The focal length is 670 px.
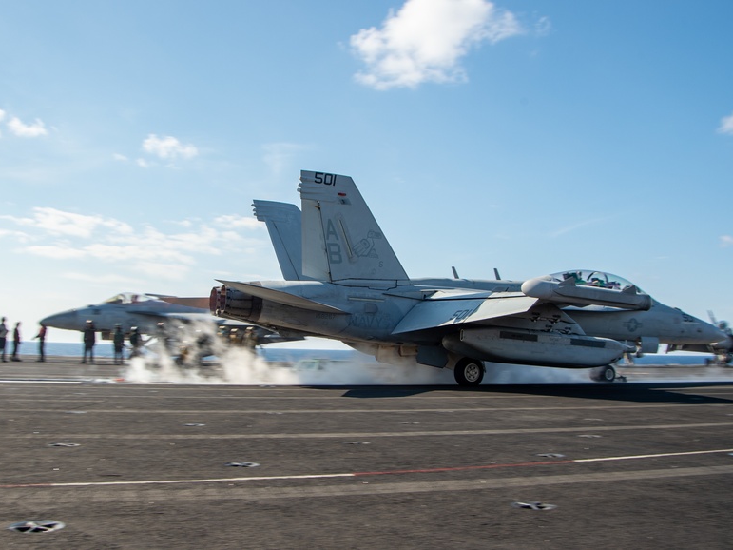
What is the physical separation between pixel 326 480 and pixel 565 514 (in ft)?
6.28

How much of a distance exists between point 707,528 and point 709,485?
5.00 feet

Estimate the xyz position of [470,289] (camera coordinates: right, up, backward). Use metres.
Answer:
(3.27, -0.47, -21.16)

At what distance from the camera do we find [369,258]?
730 inches

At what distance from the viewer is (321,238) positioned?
710 inches

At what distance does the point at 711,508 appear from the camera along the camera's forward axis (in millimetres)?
4783

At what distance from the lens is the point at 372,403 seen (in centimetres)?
1205

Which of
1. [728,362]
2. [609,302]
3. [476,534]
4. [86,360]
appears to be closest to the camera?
[476,534]

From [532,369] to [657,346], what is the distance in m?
3.91

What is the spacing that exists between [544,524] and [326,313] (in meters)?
13.3

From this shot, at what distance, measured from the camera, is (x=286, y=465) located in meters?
6.02

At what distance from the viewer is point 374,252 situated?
1861cm

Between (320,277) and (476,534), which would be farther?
(320,277)

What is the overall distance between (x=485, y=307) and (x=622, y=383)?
6705mm

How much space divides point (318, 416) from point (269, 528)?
19.2 ft

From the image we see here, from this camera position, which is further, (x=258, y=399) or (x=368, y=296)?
(x=368, y=296)

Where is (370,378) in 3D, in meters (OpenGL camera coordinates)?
(0.11, -2.96, -19.31)

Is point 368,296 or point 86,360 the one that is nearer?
point 368,296

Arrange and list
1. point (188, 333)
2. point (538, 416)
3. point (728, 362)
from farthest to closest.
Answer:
1. point (728, 362)
2. point (188, 333)
3. point (538, 416)

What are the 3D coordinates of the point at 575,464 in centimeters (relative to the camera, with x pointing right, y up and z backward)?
(199, -181, -638)

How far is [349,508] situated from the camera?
14.9 feet

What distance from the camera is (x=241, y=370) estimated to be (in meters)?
21.6

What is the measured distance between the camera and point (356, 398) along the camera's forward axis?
13.1 metres
